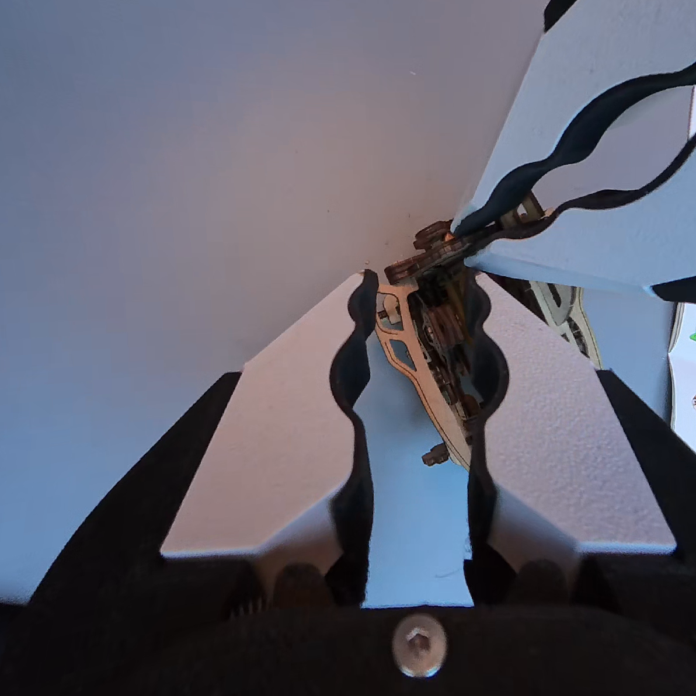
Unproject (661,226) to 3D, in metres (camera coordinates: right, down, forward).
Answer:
(0.062, -0.024, 0.083)

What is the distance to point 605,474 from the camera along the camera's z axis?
0.069 m

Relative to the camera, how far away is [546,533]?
0.208 ft

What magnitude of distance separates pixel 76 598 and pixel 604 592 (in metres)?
0.066

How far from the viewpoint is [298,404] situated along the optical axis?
0.090 metres

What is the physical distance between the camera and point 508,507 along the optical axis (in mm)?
68

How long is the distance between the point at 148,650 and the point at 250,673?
1.4 centimetres

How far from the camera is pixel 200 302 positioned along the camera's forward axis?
0.201m

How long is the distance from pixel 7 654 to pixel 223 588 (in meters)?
0.023

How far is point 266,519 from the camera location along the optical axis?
0.235 feet

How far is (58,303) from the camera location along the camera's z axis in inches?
7.74

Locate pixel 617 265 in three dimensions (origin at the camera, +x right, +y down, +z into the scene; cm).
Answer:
(5.9, -1.8, 9.3)

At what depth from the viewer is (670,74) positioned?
2.84 inches

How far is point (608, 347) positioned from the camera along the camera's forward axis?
21.5cm

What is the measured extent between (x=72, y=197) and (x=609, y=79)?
19.3 centimetres

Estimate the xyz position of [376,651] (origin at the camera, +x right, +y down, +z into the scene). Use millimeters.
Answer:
(4, 32, 52)
